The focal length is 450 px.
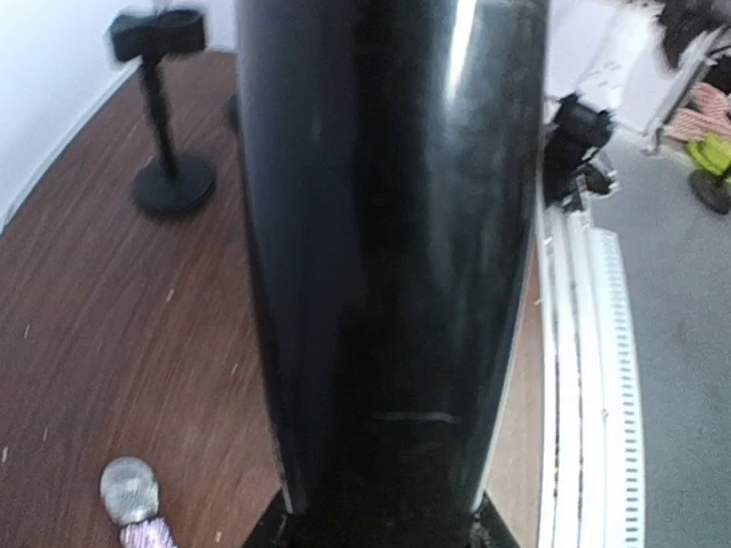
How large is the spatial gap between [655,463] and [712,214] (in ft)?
1.753

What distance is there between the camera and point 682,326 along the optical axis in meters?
0.511

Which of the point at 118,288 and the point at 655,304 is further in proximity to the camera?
the point at 655,304

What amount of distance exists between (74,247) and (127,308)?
125mm

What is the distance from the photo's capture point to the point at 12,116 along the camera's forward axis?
47.1 centimetres

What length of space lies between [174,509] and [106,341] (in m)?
0.188

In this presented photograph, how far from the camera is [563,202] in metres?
0.611

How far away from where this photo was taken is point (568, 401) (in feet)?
1.436

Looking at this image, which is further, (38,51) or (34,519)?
(38,51)

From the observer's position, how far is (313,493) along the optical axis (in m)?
0.066

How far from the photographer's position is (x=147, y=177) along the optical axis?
527 millimetres

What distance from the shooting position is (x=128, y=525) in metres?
0.287

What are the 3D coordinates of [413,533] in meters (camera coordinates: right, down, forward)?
(0.008, 0.042, 0.064)

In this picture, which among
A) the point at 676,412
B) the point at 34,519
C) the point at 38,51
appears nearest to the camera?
the point at 34,519

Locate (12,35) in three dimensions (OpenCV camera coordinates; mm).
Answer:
(-473, -318, 416)

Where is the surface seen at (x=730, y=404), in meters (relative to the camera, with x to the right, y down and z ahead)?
(0.487, 0.175, 0.448)

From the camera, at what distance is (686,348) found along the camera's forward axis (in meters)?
0.492

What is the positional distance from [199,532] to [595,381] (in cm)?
43.4

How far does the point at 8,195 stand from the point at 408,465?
700 mm

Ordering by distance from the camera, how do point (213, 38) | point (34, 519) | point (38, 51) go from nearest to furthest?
point (34, 519), point (38, 51), point (213, 38)

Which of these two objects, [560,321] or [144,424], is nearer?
[144,424]

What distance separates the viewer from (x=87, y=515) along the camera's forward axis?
31.5 cm

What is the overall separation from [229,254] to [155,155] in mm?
216
